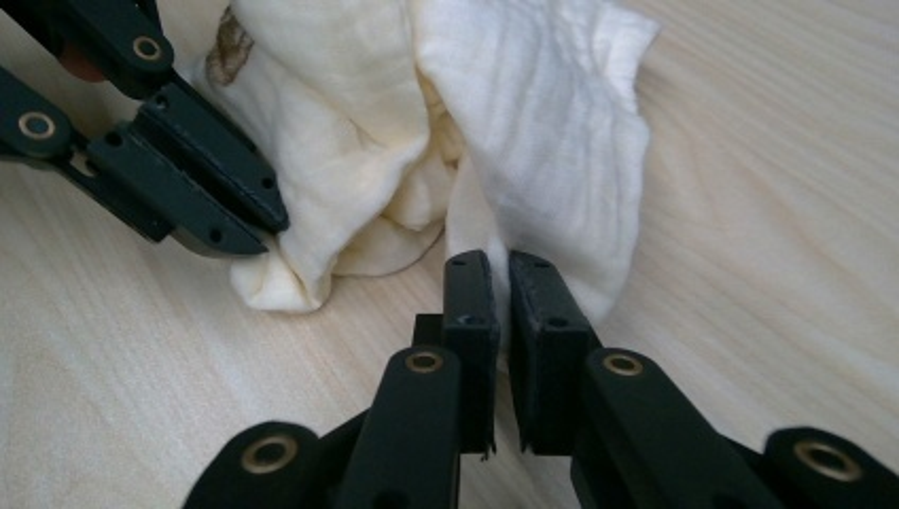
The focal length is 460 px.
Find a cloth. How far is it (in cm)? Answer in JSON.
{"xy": [431, 111], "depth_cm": 9.2}
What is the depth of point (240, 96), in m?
0.111
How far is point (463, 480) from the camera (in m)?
0.101
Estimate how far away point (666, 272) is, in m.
0.124
